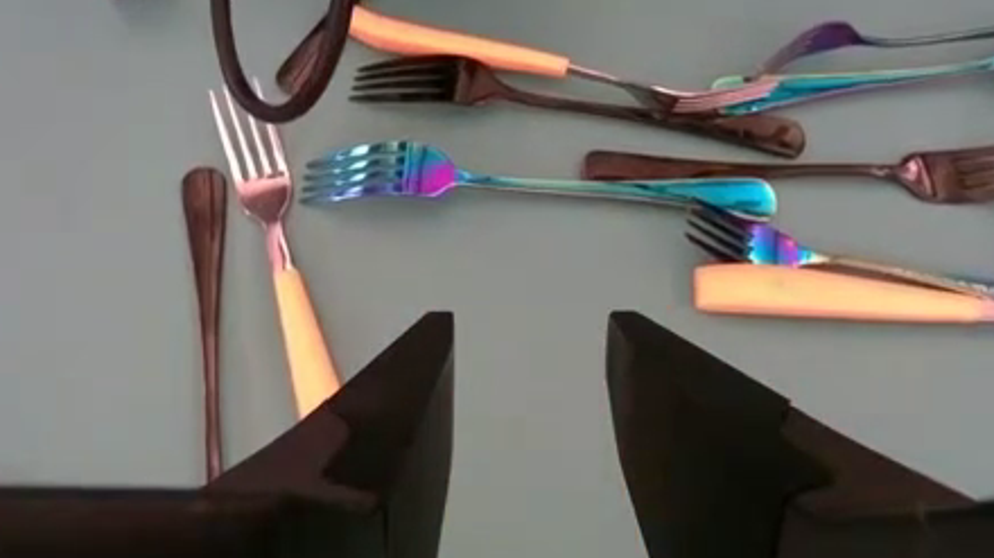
<question>After a quarter turn clockwise, is the dark fork located at (416, 80) above or below the dark utensil located at (206, 184)?</question>
<answer>below</answer>
<question>Measuring how far the dark utensil located at (206, 184) is from the shiny blue-teal fork located at (396, 168), with the tape's end hooked on the shiny blue-teal fork located at (396, 168), which way does the tape run across the photo: left or right?</question>
<answer>left</answer>
<question>A caption banner slides in from one edge of the photo. From which edge, bottom or top, must it come to cover the dark fork located at (416, 80) before the shiny blue-teal fork located at (396, 168)?</question>
<answer>top</answer>
